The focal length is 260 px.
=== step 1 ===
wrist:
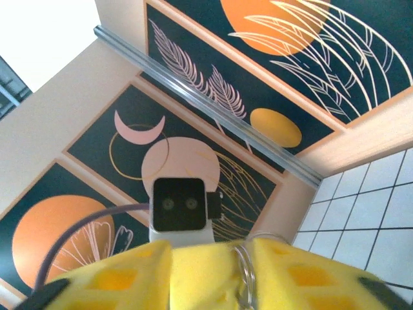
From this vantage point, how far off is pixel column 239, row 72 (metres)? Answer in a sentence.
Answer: The camera sees pixel column 239, row 72 at a depth of 0.694 m.
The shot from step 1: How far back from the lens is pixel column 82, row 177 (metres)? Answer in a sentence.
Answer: The depth at pixel column 82, row 177 is 0.763 m.
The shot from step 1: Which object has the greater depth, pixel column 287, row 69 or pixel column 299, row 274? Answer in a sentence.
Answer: Of pixel column 287, row 69 and pixel column 299, row 274, the one sitting further away is pixel column 287, row 69.
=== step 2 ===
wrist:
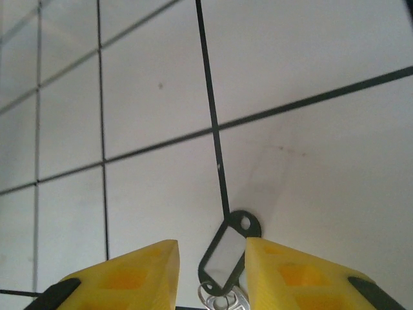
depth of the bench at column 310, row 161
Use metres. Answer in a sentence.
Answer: The distance from the camera to the bench at column 310, row 161 is 0.120 m.
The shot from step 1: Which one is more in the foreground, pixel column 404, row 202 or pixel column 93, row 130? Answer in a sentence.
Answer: Between pixel column 93, row 130 and pixel column 404, row 202, the nearer to the camera turns out to be pixel column 404, row 202.
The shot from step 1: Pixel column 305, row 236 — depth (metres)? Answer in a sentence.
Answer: The camera sees pixel column 305, row 236 at a depth of 0.711 m.
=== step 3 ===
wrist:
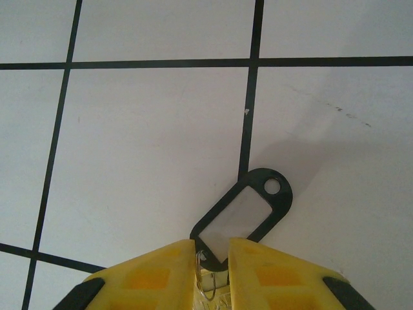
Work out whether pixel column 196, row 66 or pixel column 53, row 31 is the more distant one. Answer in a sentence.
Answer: Measured from the camera, the farther of pixel column 196, row 66 and pixel column 53, row 31 is pixel column 53, row 31.
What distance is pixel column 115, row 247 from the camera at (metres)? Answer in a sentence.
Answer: From where the picture was taken, pixel column 115, row 247 is about 0.115 m away.
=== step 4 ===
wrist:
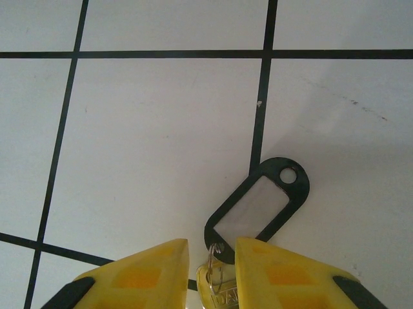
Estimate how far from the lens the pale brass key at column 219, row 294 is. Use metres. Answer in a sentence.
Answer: The z-distance from the camera to the pale brass key at column 219, row 294 is 0.099 m.
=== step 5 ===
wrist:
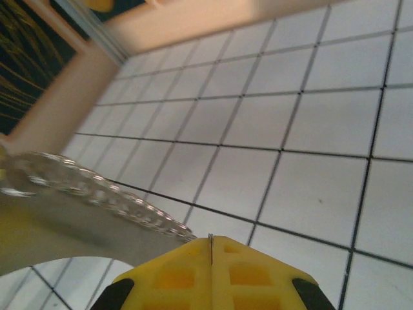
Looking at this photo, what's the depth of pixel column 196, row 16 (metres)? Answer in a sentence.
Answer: The depth of pixel column 196, row 16 is 0.604 m.
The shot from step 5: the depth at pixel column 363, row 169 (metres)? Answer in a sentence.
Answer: Relative to the camera, pixel column 363, row 169 sits at a depth of 0.266 m.
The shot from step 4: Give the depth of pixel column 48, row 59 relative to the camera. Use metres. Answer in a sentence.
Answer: From where the picture was taken, pixel column 48, row 59 is about 0.139 m away.
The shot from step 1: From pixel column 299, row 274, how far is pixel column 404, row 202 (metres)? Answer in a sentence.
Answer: The 3D distance between pixel column 299, row 274 and pixel column 404, row 202 comes to 0.527 m.
